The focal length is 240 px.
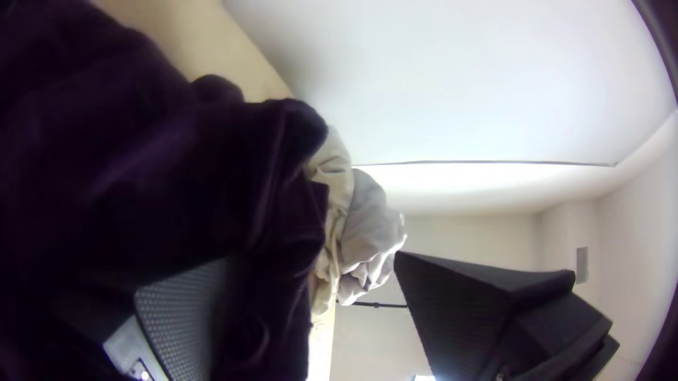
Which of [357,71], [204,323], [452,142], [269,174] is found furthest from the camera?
[452,142]

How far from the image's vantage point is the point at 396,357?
118.9 centimetres

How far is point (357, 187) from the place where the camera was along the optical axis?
1.322ft

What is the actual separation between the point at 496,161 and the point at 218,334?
922 mm

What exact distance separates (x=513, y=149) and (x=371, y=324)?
117.7cm

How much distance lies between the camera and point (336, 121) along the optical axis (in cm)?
61.4

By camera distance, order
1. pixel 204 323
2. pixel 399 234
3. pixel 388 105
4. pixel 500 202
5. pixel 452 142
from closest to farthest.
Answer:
pixel 204 323, pixel 399 234, pixel 388 105, pixel 452 142, pixel 500 202

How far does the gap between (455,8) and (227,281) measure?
1.368ft

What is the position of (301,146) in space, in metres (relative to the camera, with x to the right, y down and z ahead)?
(-0.010, -0.025, 0.125)

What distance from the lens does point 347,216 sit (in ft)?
1.248

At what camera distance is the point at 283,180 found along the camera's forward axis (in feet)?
0.393

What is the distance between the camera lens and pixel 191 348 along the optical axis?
57mm

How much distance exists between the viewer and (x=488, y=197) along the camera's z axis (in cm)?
109.1

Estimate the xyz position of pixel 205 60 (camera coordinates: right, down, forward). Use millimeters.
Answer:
(-99, -115, 168)

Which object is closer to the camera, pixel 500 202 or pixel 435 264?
pixel 435 264

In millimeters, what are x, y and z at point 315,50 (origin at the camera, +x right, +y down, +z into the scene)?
(-12, -256, 377)

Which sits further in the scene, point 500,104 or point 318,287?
point 500,104

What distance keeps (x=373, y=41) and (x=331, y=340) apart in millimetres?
582

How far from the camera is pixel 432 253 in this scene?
1.516 m

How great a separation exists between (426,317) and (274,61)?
0.464m

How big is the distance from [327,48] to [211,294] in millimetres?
420

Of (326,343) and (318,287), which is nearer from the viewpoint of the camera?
(318,287)

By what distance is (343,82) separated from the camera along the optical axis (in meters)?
0.459
